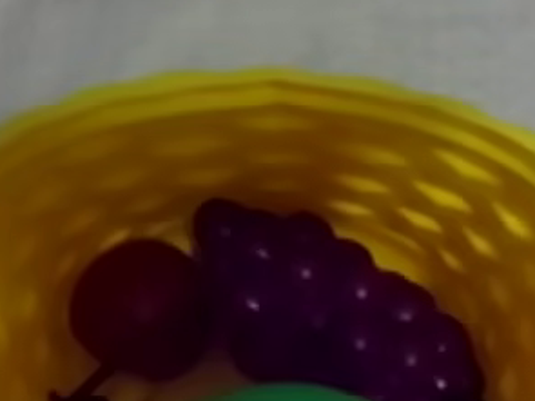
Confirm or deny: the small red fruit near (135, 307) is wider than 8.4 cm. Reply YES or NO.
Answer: NO
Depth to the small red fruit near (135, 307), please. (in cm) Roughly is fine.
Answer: Estimated at 24 cm.
